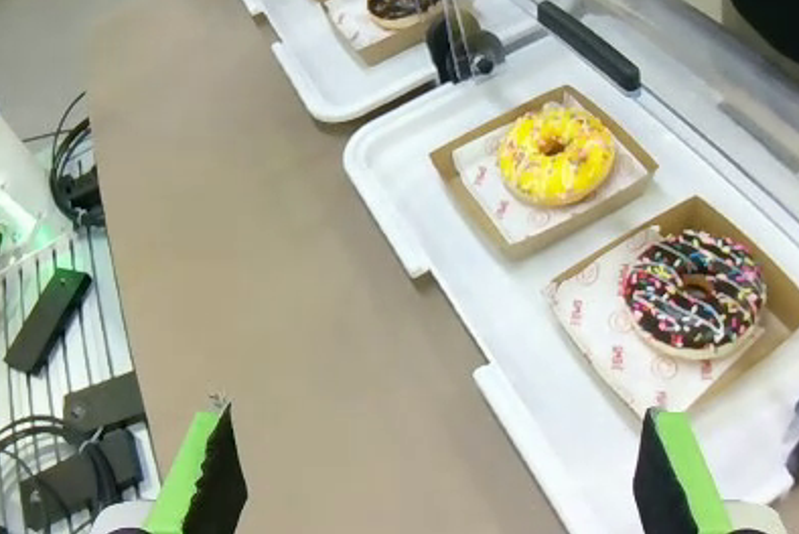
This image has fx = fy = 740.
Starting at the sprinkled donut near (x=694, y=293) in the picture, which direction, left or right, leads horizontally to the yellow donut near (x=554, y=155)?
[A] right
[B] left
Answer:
B
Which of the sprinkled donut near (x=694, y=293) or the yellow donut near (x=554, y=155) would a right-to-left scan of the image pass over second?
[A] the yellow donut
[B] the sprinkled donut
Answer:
A
